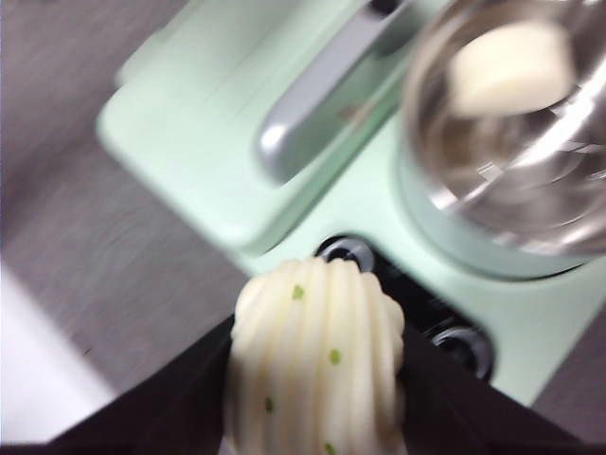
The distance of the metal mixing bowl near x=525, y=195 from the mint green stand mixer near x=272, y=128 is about 14.8 cm.
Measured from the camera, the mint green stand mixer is 24.5 cm away.
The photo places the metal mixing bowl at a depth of 24.1 cm.
